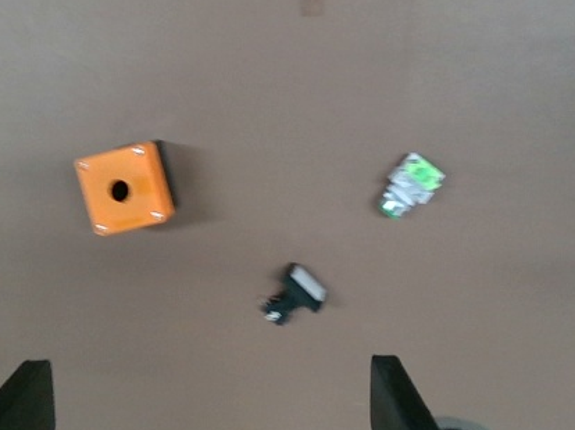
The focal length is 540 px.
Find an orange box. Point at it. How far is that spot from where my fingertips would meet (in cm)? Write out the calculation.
Where the fingertips would meet: at (215, 370), depth ≈ 16.4 cm
Orange box: at (125, 187), depth ≈ 52.6 cm
Ahead = object depth - fingertip depth = 52.6 - 16.4 = 36.2 cm
Right of the fingertips ≈ -11.0 cm
Down from the fingertips ≈ -4.2 cm
Straight-line distance = sqrt(ahead^2 + right^2 + down^2) = sqrt(36.2^2 + (-11.0)^2 + (-4.2)^2) = 38.1 cm
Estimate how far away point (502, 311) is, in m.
0.554
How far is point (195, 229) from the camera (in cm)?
58.0
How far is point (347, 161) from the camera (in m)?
0.550
